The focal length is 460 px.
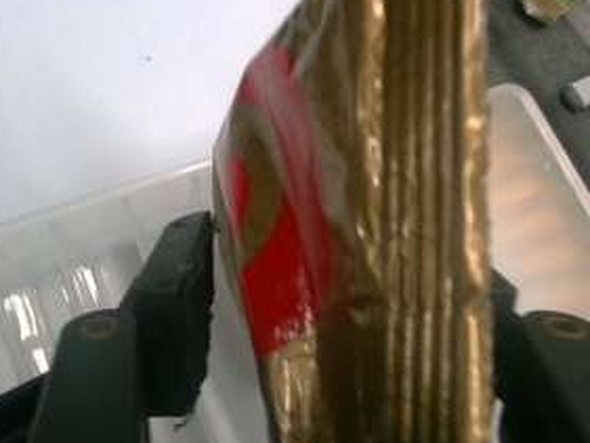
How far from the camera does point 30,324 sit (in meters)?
0.192

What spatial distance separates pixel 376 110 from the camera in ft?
0.142

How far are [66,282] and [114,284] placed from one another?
2.1 centimetres

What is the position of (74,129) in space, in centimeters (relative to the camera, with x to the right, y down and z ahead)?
(-11.0, -4.6, 22.0)

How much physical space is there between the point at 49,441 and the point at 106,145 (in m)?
0.197

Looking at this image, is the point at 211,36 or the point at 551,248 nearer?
the point at 551,248

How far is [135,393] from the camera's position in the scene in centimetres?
5.6

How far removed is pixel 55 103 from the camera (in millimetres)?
221

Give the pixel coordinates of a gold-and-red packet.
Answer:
[364,231]

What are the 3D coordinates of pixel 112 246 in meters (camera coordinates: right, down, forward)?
(-0.082, 0.011, 0.199)

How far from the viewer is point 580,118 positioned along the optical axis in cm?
123.0

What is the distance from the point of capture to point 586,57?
1290 mm

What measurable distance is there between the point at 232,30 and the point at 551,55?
4.184ft

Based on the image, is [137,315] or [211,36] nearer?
[137,315]

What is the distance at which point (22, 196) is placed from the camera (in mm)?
206

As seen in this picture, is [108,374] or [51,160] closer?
[108,374]

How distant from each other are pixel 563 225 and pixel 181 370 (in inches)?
6.41

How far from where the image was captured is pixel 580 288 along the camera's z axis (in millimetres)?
187
